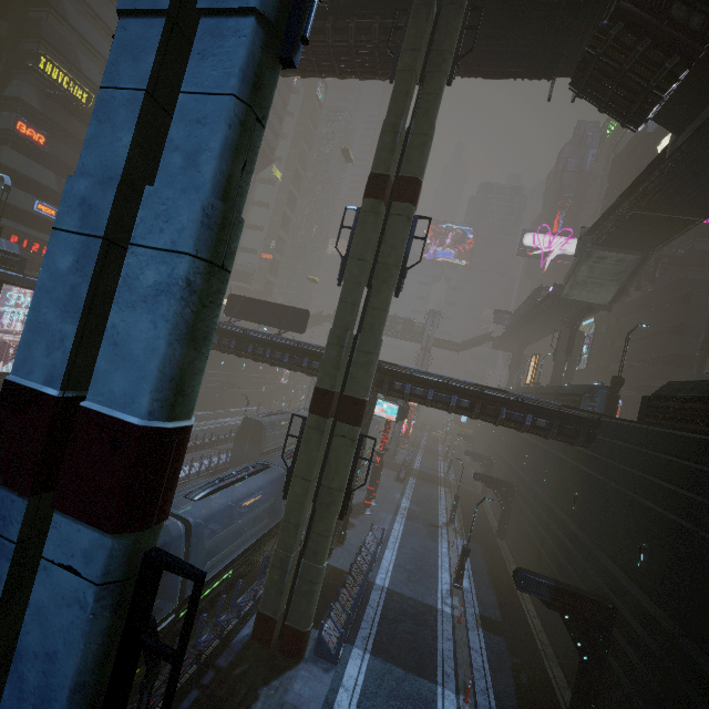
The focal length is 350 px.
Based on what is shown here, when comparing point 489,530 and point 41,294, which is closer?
point 41,294

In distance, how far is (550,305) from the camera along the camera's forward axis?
127 feet

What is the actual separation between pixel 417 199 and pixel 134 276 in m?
12.7

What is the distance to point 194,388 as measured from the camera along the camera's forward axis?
396 cm

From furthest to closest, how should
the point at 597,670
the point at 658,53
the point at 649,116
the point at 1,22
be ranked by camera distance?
the point at 1,22 > the point at 649,116 > the point at 658,53 > the point at 597,670

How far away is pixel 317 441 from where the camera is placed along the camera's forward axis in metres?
14.0

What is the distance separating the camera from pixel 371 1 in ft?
57.9

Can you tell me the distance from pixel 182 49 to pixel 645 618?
1896cm

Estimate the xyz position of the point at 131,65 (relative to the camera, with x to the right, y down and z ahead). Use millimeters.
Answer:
(-2588, -3345, 4109)

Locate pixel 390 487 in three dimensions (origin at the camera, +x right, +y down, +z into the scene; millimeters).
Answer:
(3796, 14074, 37375)

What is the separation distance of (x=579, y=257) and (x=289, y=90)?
6220 cm

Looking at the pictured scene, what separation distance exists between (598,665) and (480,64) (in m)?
28.5

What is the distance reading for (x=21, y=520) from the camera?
379 cm

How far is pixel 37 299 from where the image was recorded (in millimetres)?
4035

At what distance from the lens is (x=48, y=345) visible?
393 cm

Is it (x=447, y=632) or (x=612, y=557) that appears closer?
(x=612, y=557)

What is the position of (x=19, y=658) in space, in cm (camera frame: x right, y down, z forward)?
(-342, 311, 362)

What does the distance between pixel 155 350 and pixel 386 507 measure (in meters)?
31.3

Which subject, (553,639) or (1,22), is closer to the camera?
(553,639)

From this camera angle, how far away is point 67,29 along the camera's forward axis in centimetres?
3350

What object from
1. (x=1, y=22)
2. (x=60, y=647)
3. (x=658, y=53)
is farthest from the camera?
(x=1, y=22)

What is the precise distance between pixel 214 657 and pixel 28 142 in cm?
4412

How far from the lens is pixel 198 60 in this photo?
12.8ft
